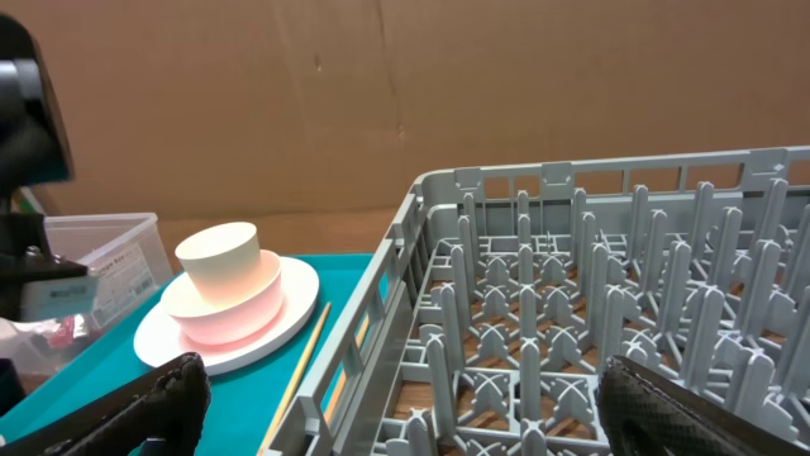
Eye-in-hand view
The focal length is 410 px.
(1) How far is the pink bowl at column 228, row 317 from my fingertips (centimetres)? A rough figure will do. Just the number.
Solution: 32
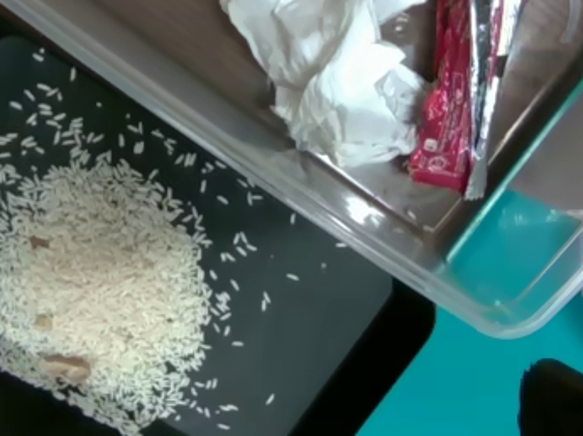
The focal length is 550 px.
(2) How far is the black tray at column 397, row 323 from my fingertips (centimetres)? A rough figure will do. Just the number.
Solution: 22
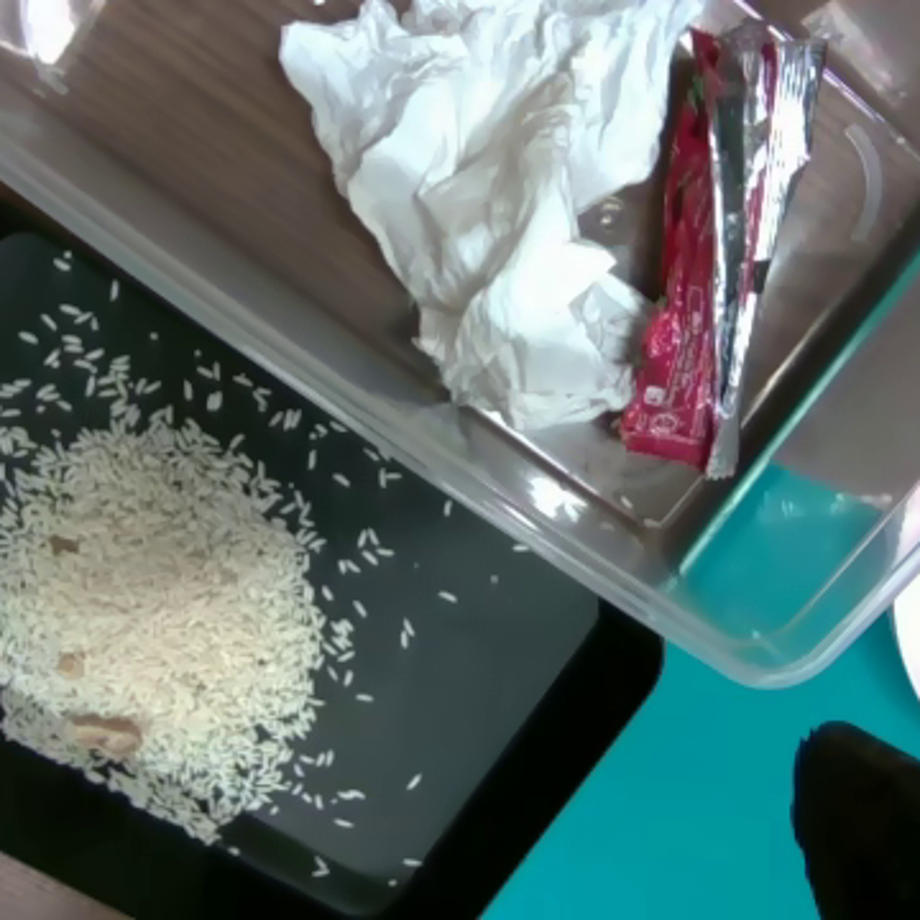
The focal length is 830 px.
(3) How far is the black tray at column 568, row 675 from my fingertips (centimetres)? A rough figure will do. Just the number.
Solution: 23
